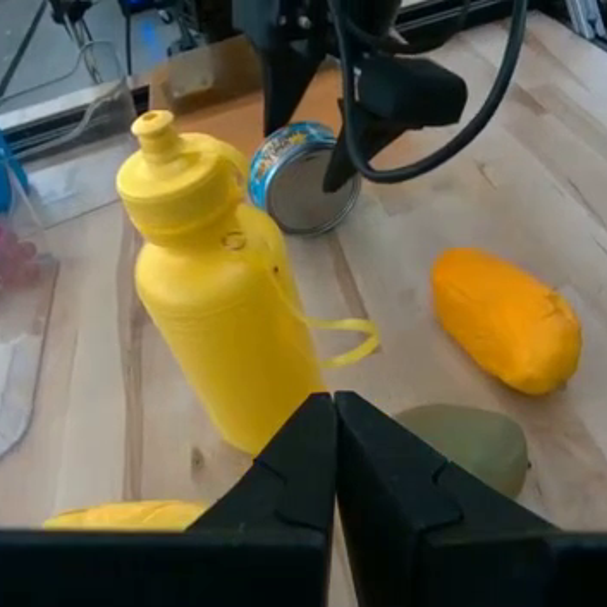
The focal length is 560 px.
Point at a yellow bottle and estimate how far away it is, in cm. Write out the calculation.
Position in the image: (210, 282)
Edges: (154, 319), (275, 226)
Size in pixels = sqrt((275 - 154)**2 + (319 - 226)**2) = 153 px
Real size ~ 6.9 cm
Distance = focal length * real size / size in pixels = 560 * 6.9 / 153 = 25.3 cm
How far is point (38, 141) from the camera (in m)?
0.689
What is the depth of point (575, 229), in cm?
39.6
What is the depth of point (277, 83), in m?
0.413
